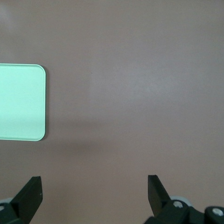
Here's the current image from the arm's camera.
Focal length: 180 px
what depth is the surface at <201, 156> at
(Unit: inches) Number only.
25.0

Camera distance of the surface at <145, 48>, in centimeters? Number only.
61.0

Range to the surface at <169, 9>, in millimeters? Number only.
601

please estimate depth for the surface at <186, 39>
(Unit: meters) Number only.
0.607

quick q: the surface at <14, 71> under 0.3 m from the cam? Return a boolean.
false

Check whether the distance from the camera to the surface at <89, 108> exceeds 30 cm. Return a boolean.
true

